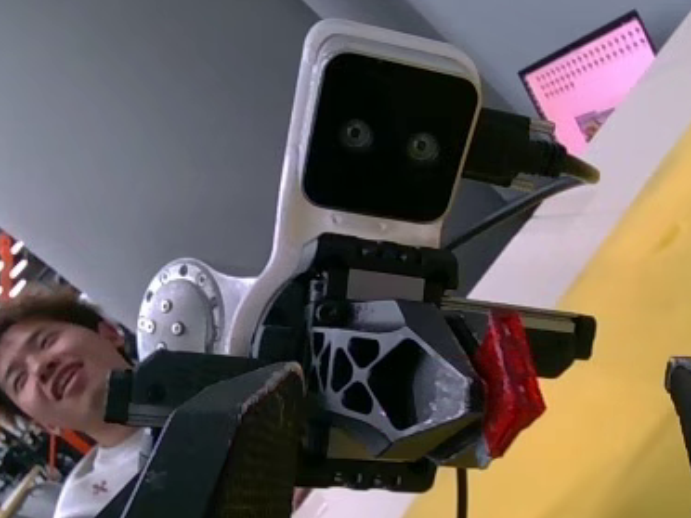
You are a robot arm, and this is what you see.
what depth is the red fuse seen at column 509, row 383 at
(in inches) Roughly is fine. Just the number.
4
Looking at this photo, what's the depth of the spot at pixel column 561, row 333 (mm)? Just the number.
209
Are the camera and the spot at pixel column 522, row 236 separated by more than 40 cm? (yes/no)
Yes
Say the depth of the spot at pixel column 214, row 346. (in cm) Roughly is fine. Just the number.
29
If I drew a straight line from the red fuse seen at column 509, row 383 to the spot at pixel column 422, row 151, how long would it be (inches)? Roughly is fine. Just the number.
4
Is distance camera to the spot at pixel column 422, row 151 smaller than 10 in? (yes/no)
Yes
